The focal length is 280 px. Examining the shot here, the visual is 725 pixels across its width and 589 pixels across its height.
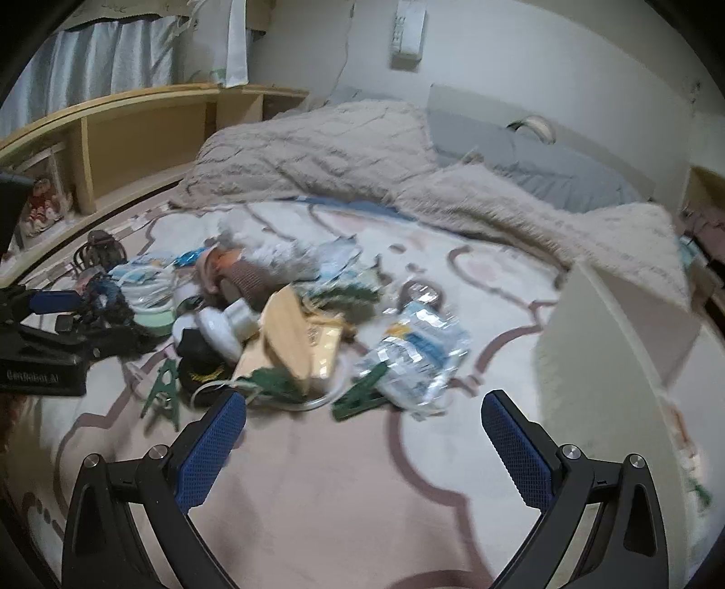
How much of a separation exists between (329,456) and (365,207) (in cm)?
45.4

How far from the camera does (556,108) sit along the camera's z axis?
2.334 ft

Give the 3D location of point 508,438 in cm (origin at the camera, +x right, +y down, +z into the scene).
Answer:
(5.0, 4.4, 8.1)

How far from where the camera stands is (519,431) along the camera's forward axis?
7.7cm

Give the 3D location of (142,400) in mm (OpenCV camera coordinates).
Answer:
(-181, 72, 166)

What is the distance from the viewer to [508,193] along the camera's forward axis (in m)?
0.503

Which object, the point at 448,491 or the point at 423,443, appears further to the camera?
the point at 423,443

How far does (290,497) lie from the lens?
0.450 feet

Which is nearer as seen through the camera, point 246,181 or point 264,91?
point 246,181

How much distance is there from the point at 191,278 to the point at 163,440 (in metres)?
0.155

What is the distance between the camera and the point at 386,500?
142 mm

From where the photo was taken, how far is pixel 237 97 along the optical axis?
76.1cm

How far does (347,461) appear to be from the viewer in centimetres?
16.3

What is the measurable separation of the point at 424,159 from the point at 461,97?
1.820 feet

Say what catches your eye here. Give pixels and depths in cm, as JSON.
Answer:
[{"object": "box", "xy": [603, 363], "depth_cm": 13.0}]

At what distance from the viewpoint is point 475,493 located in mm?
145

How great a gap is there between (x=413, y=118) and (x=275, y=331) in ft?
2.482

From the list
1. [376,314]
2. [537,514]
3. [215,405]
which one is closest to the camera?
[215,405]
